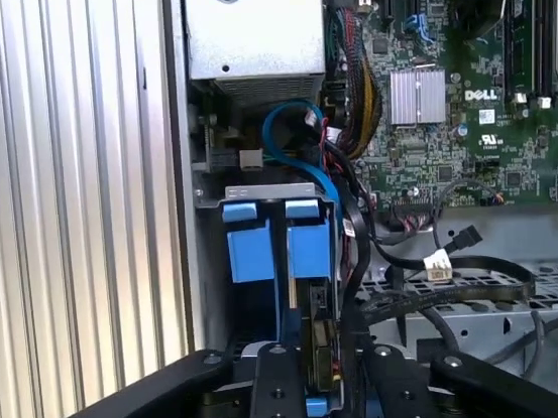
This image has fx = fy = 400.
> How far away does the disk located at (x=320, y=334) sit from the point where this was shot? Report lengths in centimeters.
20.4 centimeters
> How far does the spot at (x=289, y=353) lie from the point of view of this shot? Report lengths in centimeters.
11.3 centimeters
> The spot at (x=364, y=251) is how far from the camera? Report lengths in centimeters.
23.2 centimeters
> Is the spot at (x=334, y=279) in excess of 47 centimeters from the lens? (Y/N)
N
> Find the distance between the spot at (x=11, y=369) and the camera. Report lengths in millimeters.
372 millimeters
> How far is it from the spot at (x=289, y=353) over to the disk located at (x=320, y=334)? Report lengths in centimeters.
9.6 centimeters
